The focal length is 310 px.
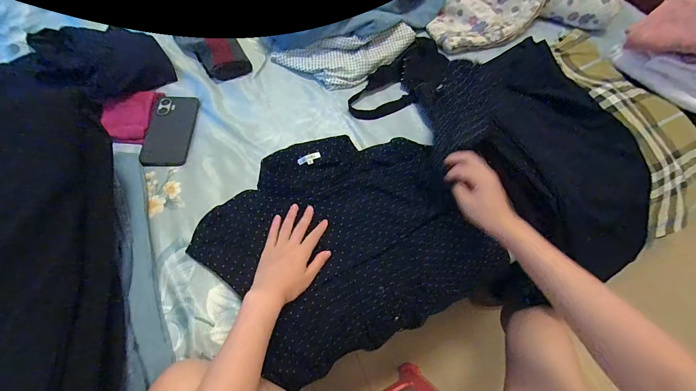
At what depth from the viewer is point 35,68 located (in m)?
0.588

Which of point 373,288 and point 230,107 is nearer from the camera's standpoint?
point 373,288

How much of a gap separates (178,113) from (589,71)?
0.863 meters

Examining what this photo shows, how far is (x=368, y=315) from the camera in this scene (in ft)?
1.578

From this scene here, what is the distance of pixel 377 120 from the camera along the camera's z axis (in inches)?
25.09

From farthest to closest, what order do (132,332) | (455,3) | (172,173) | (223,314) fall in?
(455,3)
(172,173)
(223,314)
(132,332)

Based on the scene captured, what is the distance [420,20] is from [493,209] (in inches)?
23.08

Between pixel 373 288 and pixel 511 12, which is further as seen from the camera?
pixel 511 12

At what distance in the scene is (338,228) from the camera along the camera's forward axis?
0.508m

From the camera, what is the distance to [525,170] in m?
0.510

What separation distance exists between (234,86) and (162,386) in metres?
0.543

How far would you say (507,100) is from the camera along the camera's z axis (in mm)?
551

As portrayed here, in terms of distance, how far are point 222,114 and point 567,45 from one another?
751mm

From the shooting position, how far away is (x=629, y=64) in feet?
2.165

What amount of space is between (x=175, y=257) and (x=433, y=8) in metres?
0.798

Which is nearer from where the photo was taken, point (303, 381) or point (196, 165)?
point (303, 381)

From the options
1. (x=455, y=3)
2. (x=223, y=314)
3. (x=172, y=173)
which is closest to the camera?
(x=223, y=314)

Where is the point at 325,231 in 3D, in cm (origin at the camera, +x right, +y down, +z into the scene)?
(-3.6, 5.8, 50.4)

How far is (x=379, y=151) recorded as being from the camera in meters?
0.576

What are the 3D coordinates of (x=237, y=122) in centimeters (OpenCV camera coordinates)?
(-21.6, -14.4, 61.1)

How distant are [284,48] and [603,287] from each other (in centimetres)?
71.8

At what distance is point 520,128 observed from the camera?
0.526 m

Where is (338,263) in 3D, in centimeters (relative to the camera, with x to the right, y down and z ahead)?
(-1.5, 10.5, 48.2)
